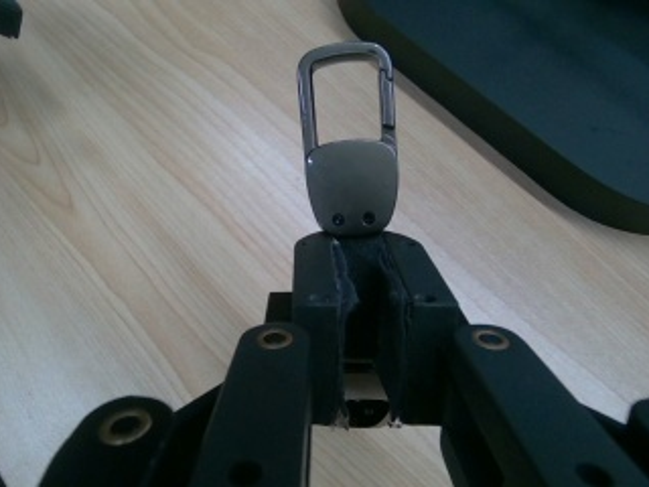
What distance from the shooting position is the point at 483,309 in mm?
223

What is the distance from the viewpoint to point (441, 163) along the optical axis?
0.826 ft

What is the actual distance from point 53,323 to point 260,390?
0.213 meters

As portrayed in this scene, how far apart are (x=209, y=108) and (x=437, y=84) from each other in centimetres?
13.6

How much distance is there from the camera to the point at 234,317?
0.736 feet

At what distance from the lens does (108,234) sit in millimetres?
242

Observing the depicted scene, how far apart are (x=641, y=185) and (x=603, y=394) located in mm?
117

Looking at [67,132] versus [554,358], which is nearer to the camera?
[554,358]

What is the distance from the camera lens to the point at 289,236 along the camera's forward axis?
0.784ft

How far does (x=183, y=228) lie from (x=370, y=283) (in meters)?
0.171

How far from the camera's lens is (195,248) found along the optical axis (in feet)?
0.780

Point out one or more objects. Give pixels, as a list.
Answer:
- metal keyring clip (349, 153)

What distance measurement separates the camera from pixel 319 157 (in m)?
0.104

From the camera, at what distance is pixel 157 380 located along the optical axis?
21.5 centimetres

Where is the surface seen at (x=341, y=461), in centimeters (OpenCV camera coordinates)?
(0.8, 9.9, 20.1)

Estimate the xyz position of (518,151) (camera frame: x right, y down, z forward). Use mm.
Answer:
(105, -50, 241)

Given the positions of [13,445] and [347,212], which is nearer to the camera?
[347,212]

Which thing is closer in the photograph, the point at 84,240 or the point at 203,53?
the point at 84,240
